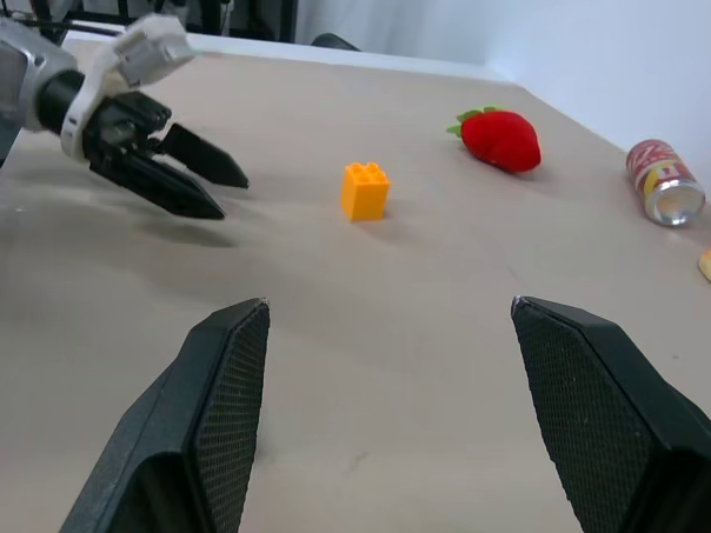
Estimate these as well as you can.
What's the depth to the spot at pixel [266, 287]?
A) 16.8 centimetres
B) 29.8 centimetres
B)

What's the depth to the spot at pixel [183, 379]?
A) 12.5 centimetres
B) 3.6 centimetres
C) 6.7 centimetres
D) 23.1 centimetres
C)

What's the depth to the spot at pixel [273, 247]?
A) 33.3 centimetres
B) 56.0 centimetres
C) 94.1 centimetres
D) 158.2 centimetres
A)

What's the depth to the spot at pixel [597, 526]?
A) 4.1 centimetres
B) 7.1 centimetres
B)

